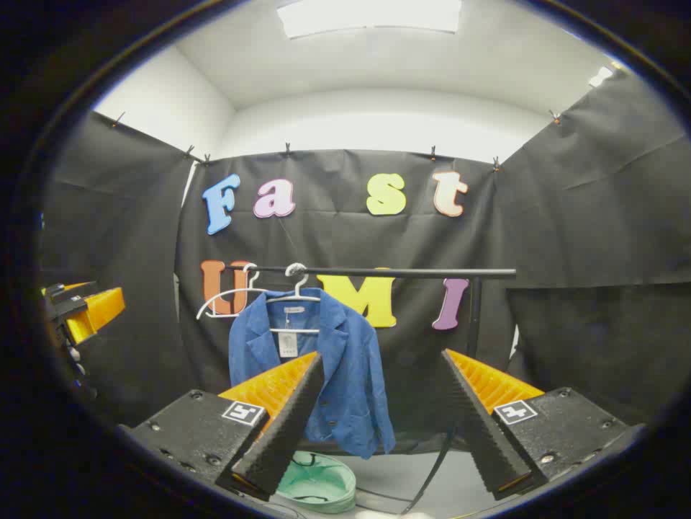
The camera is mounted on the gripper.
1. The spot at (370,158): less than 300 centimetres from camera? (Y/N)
Y
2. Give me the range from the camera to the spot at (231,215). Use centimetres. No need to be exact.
110 centimetres
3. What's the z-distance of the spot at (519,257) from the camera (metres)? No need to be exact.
0.82 metres
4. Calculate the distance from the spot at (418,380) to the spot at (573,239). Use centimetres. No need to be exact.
98 centimetres
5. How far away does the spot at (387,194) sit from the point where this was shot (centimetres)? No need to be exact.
110 centimetres
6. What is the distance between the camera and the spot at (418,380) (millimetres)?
943 millimetres
